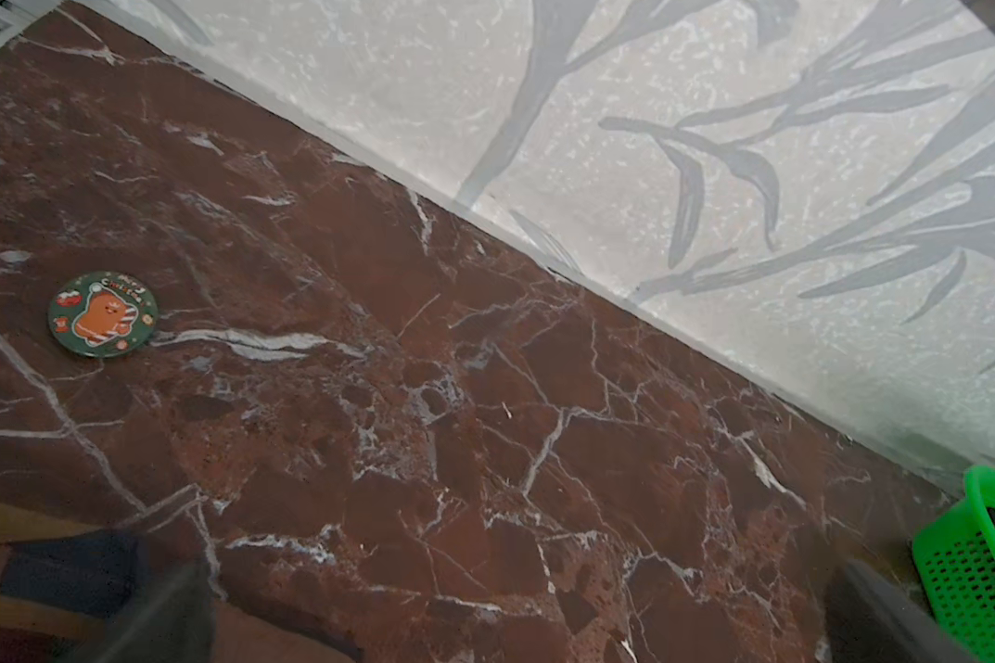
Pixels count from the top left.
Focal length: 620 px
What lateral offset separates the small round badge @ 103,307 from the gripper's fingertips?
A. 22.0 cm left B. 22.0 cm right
A
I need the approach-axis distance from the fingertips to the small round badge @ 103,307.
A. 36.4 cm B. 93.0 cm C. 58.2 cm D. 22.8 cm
D
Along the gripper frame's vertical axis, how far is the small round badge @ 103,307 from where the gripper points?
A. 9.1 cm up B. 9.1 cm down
B
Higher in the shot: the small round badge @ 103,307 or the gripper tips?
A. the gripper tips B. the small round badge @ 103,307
B
